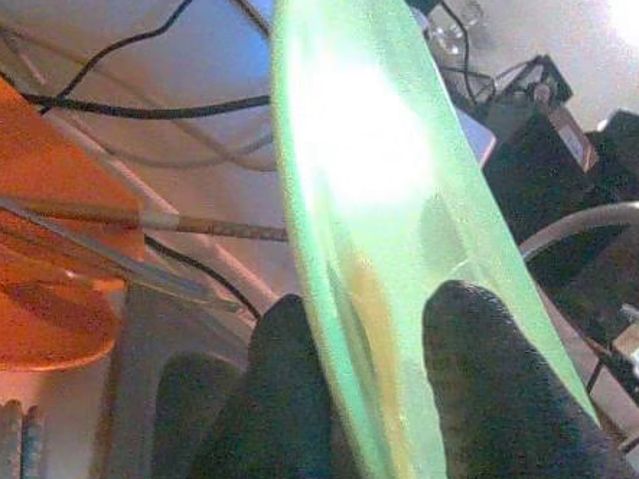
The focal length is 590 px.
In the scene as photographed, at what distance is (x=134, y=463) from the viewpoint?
10.79 inches

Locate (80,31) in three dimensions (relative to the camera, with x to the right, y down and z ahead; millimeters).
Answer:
(-175, -152, 439)

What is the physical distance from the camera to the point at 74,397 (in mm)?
279

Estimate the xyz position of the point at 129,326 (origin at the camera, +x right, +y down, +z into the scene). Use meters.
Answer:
(-0.125, 0.058, 0.382)

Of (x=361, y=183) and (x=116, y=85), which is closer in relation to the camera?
(x=361, y=183)

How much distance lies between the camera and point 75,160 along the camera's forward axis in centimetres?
35.0

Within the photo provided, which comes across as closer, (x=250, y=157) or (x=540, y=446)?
(x=540, y=446)

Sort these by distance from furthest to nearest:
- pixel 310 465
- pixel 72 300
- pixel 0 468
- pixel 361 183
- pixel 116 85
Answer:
pixel 116 85 > pixel 72 300 > pixel 0 468 > pixel 361 183 > pixel 310 465

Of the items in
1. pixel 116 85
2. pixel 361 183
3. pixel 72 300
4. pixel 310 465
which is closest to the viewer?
pixel 310 465

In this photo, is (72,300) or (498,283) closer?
(498,283)

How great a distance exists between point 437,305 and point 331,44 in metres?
0.081

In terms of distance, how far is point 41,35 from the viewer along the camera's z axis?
1.428 feet

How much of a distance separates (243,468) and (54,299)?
28.3 cm

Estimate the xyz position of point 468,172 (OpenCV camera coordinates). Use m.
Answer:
(0.061, -0.027, 0.238)

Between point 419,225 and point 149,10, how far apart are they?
346mm

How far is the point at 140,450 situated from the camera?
28.7 cm

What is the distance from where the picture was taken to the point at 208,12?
450 millimetres

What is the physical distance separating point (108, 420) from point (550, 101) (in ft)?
2.095

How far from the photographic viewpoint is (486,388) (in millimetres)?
72

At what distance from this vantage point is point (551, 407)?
0.065 meters

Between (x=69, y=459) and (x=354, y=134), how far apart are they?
190 millimetres

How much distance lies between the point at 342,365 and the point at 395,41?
151mm

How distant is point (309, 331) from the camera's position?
0.077m
